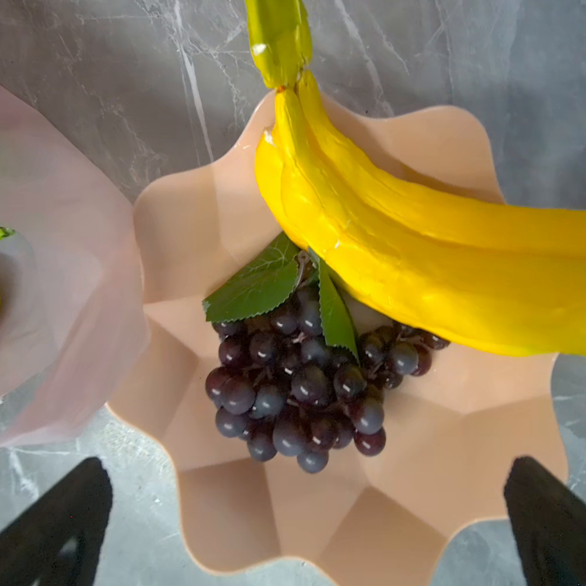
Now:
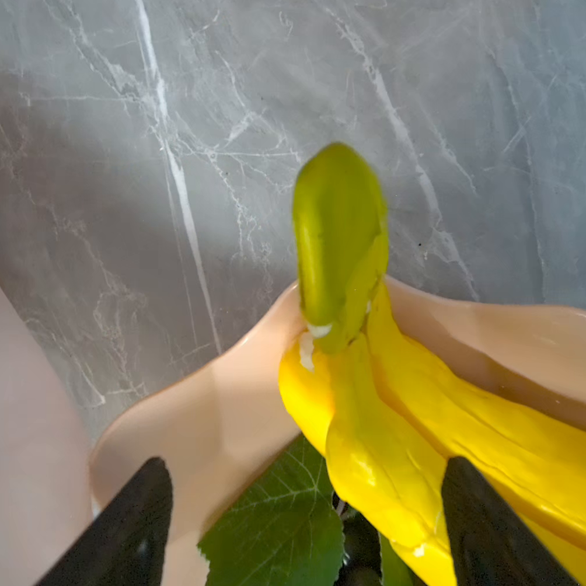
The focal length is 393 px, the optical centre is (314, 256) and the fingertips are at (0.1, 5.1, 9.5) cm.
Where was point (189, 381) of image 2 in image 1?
[195, 171]
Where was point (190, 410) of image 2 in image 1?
[196, 194]
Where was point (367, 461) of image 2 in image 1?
[301, 183]
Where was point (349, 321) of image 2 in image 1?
[282, 64]
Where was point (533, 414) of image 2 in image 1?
[424, 187]
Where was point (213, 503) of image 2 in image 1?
[213, 279]
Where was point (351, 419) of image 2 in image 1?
[289, 149]
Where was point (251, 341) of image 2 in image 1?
[236, 150]
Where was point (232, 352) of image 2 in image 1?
[224, 158]
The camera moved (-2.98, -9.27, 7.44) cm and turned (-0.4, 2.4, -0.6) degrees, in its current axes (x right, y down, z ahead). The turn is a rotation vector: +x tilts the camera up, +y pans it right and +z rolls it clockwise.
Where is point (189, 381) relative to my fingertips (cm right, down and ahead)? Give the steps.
Match in image 1: (195, 171)
Lens distortion: small, but non-square pixels can throw off triangulation
Depth ≈ 15.0 cm
Right of the camera ≈ -4.7 cm
Down from the camera ≈ 4.4 cm
From the fingertips = (right, down, depth) - fingertips = (-4.7, 4.4, 15.0) - (0.1, 5.1, 9.5) = (-4.8, -0.7, 5.5) cm
If I closed now, would that point be between the fingertips? no
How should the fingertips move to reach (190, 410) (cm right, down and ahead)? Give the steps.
Match in image 1: (196, 194)
Lens distortion: small, but non-square pixels can throw off triangulation
Depth ≈ 15.5 cm
Right of the camera ≈ -4.9 cm
Down from the camera ≈ 5.6 cm
From the fingertips = (right, down, depth) - fingertips = (-4.9, 5.6, 15.5) - (0.1, 5.1, 9.5) = (-5.0, 0.5, 6.0) cm
If I closed now, would that point be between the fingertips? no
